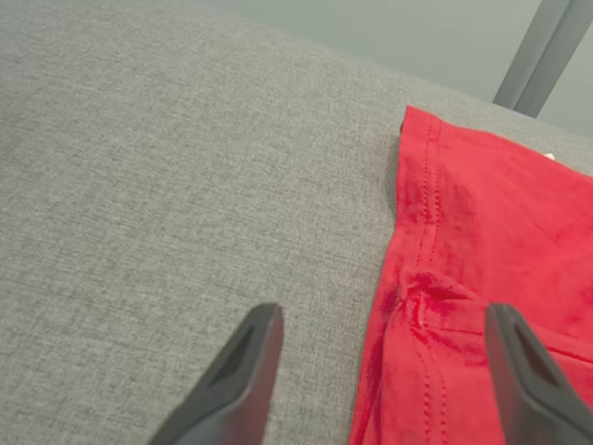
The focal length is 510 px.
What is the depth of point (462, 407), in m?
0.147
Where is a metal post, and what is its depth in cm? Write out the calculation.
Location: (565, 19)
Endpoints: (540, 4), (586, 30)
Size in pixels = sqrt((586 - 540)^2 + (30 - 4)^2) = 53 px
True size ≈ 6.8 cm
Depth = focal length * true size / size in pixels = 510 * 6.8 / 53 = 65.4 cm
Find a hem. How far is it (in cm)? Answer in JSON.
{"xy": [421, 422], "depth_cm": 14.0}
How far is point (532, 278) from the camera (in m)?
0.206
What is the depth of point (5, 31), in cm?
23.4
